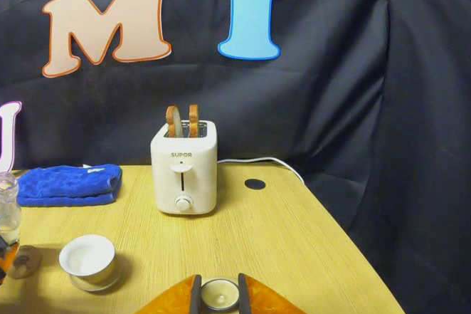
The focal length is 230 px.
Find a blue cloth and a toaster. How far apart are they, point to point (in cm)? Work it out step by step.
Blue cloth: at (60, 186), depth ≈ 48.7 cm
Toaster: at (183, 156), depth ≈ 40.3 cm
Difference across the image ≈ 35.5 cm
Depth difference = 48.7 - 40.3 = 8.4 cm
Total distance = √(difference across the image² + depth difference²) = √(35.5² + 8.4²) = 36.5 cm
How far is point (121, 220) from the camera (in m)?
0.449
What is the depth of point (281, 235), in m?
0.419
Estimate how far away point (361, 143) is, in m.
0.631
